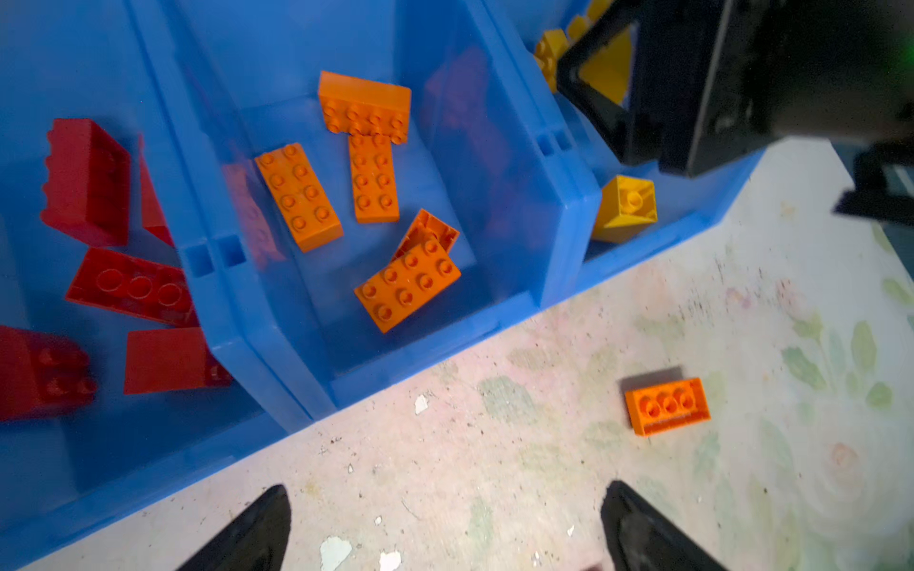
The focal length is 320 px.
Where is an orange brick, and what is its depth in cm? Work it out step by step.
Location: (287, 171)
Edges: (279, 206), (321, 185)
Size in the image = sqrt((321 - 279)^2 + (206 - 185)^2) = 47 px
True size: about 3.0 cm
Distance = focal length * true size / size in the image = 320 * 3.0 / 47 = 20.4 cm
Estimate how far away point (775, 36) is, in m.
0.09
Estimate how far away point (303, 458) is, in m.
0.21
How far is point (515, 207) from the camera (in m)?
0.18
